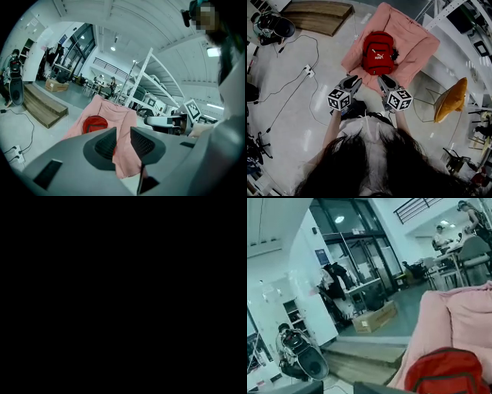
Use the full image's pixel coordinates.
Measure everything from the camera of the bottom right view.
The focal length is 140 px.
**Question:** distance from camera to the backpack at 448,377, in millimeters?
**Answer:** 441 mm

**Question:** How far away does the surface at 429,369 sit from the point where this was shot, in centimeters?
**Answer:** 47.7 cm

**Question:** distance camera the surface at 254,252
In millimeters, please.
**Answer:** 2387 mm

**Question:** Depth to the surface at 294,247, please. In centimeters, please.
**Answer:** 309.2 cm

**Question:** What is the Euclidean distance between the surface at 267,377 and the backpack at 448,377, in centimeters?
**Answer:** 290.1 cm

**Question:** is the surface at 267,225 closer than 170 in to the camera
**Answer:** yep

